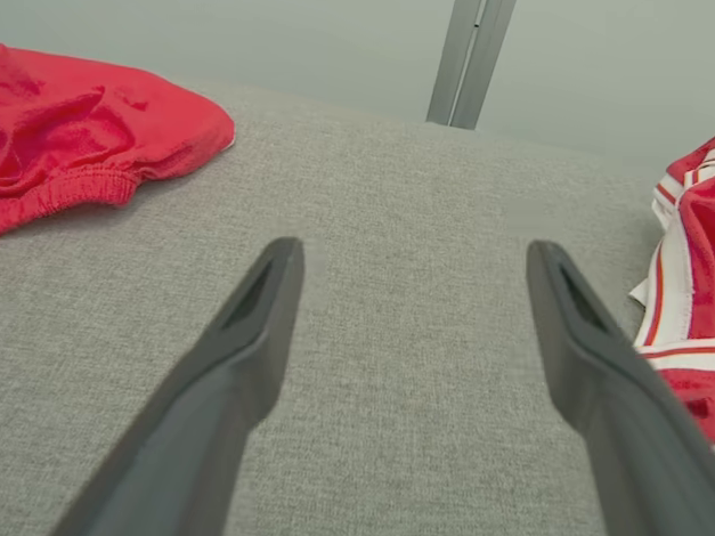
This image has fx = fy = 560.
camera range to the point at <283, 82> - 75.8cm
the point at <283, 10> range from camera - 70.2cm
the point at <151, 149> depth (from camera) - 29.3cm
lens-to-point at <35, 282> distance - 24.6cm
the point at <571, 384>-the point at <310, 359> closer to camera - the point at <571, 384>
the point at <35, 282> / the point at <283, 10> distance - 56.8cm
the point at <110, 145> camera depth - 29.7cm
